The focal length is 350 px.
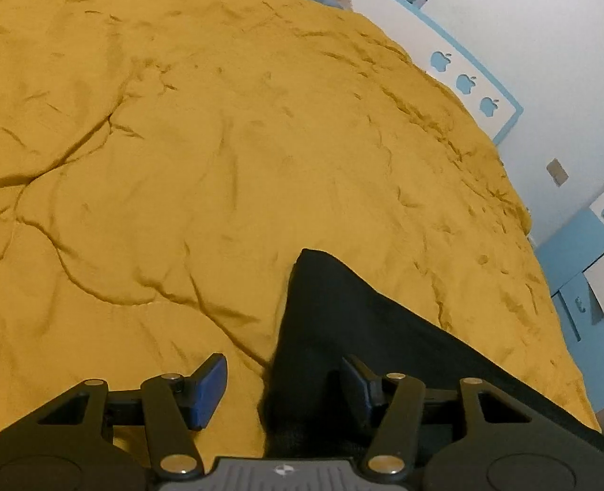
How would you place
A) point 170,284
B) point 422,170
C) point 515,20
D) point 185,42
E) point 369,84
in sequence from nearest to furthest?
1. point 170,284
2. point 185,42
3. point 422,170
4. point 369,84
5. point 515,20

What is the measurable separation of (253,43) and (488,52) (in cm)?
157.5

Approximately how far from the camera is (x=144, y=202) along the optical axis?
0.679 feet

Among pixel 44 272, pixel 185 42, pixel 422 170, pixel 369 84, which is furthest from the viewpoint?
pixel 369 84

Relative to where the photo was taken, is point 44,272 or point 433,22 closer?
point 44,272

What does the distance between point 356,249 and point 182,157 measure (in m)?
0.169

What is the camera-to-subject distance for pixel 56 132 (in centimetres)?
19.6

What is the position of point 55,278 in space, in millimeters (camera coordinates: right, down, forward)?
(-119, 14, 140)

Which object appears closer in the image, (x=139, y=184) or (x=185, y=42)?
(x=139, y=184)

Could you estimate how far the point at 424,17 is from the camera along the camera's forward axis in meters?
1.510

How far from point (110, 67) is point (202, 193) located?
19.4 cm

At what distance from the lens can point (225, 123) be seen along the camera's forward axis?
1.096 feet

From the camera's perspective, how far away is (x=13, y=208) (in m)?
0.151

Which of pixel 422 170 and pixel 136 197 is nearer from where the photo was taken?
pixel 136 197

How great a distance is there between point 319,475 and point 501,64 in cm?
214.1

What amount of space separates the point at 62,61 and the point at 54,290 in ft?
0.857

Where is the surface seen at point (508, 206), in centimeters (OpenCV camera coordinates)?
(80.7, -16.6, 120.7)

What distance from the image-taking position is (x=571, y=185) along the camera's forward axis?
175.1cm

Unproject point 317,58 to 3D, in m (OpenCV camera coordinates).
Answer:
(0.050, -0.539, 0.918)

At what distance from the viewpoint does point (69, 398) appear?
74mm

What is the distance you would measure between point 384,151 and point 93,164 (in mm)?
513

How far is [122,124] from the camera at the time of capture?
24.5 cm

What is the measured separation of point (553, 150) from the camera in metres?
1.686
